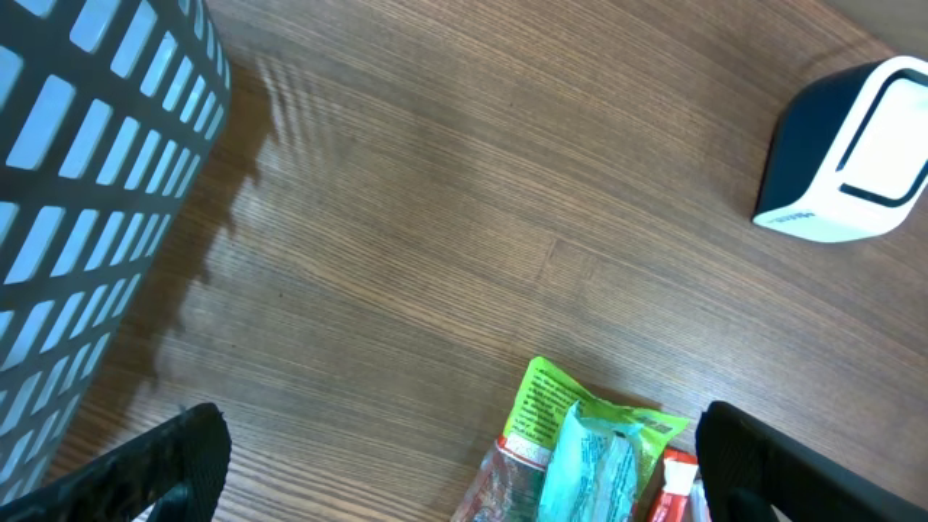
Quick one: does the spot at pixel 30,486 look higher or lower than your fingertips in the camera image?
lower
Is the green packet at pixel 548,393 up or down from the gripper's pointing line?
down
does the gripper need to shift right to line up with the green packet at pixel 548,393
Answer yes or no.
yes
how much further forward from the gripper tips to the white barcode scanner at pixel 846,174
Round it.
25 centimetres
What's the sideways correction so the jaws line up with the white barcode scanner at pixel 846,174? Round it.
right: 26 centimetres
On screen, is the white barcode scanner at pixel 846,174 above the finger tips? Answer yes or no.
yes
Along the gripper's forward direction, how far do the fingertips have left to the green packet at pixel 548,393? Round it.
19 centimetres
